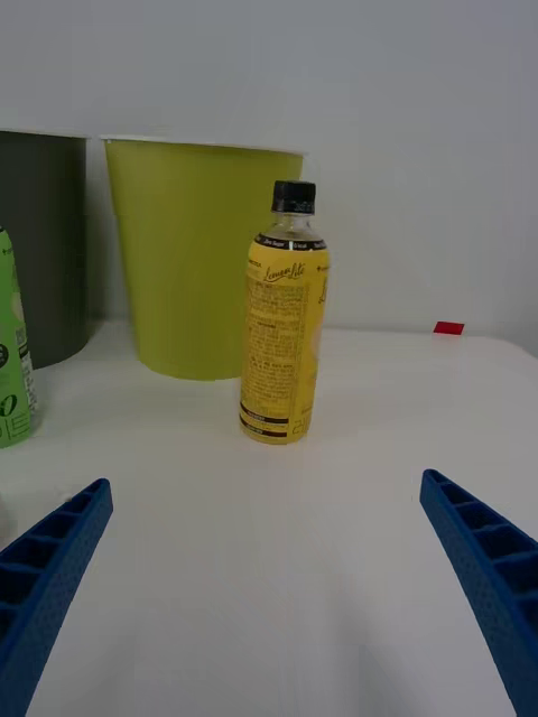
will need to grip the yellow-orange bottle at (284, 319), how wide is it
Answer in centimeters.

about 5.9 cm

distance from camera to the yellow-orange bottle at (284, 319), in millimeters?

about 320 mm

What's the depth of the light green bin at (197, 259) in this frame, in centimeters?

about 40.4 cm

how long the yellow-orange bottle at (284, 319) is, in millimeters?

about 204 mm

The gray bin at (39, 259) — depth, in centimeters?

about 41.7 cm

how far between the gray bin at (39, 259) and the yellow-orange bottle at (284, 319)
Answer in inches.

about 10.1 in

